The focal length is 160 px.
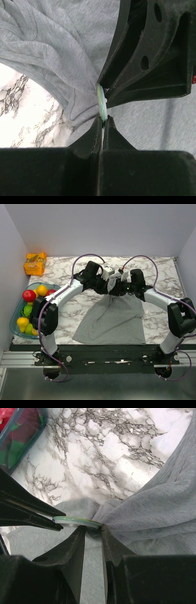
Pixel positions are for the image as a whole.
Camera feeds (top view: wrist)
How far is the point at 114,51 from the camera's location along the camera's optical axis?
12.7 centimetres

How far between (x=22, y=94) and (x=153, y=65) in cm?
23.0

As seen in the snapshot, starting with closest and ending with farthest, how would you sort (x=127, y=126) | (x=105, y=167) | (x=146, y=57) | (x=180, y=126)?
1. (x=105, y=167)
2. (x=146, y=57)
3. (x=127, y=126)
4. (x=180, y=126)

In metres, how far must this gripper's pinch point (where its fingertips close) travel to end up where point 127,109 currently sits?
0.150

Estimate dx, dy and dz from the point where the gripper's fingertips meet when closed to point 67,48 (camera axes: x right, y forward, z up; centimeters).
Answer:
(-5.0, 8.8, 9.3)

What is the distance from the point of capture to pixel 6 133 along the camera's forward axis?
260 mm

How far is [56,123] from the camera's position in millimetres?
272

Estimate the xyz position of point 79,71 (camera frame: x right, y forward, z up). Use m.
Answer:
(-0.024, 0.207, 0.034)

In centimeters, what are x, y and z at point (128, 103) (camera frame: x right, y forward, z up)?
(5.7, 29.1, -1.0)

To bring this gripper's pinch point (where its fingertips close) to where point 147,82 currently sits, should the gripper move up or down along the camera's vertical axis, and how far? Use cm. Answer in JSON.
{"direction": "up", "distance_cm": 3.3}

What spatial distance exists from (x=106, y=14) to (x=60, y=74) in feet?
0.470

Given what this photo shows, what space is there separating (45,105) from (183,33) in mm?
237

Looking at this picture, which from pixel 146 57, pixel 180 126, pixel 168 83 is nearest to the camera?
pixel 146 57

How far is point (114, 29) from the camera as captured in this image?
276 mm

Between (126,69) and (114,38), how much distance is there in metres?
0.030

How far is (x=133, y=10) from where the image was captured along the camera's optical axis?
9.7 centimetres

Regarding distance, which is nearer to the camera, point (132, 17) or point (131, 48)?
point (132, 17)

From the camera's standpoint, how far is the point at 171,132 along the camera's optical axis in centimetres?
31.0

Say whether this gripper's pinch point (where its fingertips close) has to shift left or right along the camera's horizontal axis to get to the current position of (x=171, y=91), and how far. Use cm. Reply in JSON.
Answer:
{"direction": "right", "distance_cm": 5.7}

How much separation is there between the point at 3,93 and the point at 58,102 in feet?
0.270

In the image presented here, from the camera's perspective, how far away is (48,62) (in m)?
0.226

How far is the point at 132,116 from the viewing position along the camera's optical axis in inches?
11.54

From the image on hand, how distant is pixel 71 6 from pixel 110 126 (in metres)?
0.232

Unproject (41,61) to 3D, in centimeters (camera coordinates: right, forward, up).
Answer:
(-8.1, 24.1, 5.3)

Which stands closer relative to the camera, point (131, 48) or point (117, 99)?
point (131, 48)

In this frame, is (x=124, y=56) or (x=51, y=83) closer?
(x=124, y=56)

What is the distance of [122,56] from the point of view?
0.425ft
